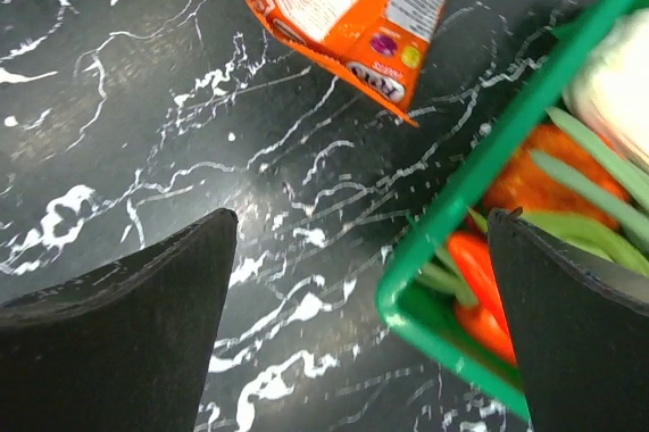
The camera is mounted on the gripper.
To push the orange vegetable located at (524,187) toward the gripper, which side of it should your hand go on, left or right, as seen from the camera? right
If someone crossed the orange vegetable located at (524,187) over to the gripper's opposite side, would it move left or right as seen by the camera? left
